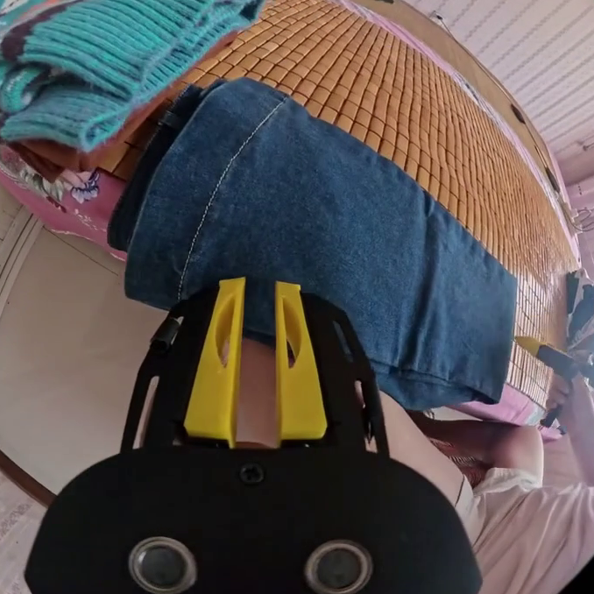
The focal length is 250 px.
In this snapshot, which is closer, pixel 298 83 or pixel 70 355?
pixel 298 83

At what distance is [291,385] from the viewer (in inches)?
2.99

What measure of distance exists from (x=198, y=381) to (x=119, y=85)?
0.584ft

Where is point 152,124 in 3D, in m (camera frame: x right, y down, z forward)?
(-0.161, -0.199, 0.209)

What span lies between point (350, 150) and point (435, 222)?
12.2 cm

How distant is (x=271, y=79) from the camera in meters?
0.28

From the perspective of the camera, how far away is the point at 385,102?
0.36 metres

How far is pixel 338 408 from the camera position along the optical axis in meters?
0.07

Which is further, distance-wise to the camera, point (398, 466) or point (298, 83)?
point (298, 83)

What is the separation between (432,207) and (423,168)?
182 millimetres

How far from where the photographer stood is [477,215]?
41.8 cm

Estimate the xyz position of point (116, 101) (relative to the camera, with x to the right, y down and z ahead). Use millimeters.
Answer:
(-110, -125, 97)

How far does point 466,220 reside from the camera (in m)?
0.40

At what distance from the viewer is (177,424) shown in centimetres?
6.0

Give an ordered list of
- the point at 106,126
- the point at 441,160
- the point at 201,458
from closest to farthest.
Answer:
the point at 201,458 < the point at 106,126 < the point at 441,160

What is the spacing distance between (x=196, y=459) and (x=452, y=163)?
59.6cm

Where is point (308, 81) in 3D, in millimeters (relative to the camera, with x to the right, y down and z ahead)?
(31, -336, 301)

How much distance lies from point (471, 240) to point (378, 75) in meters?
0.40

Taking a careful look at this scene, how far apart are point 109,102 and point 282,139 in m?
0.14

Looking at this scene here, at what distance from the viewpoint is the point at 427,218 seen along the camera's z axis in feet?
0.81

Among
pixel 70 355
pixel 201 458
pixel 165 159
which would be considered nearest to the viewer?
pixel 201 458

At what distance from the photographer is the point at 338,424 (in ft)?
0.22
